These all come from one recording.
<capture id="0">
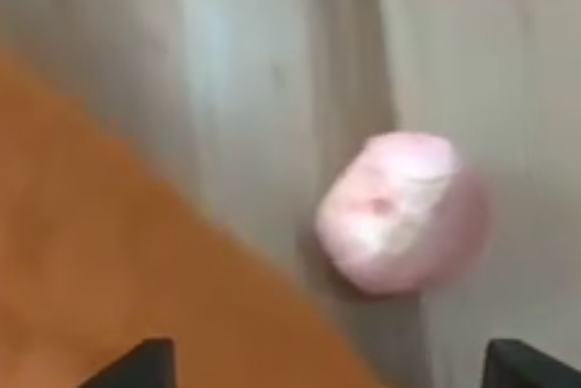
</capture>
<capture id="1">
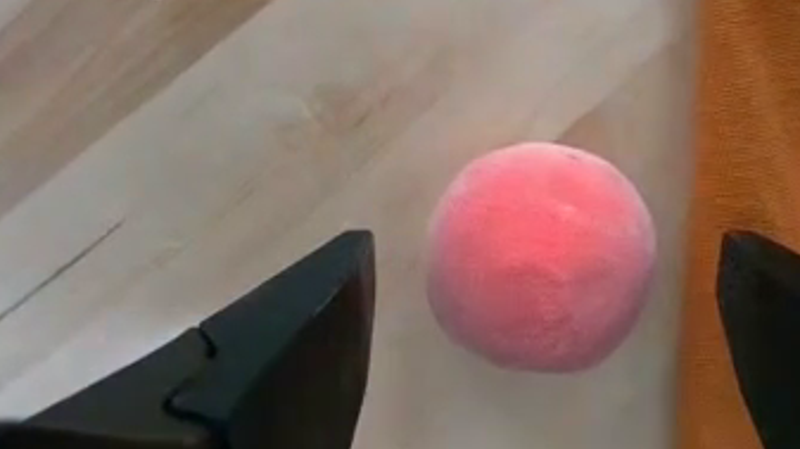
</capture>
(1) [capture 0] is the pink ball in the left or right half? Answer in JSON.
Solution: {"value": "right"}
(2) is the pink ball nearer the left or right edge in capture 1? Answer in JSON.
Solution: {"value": "right"}
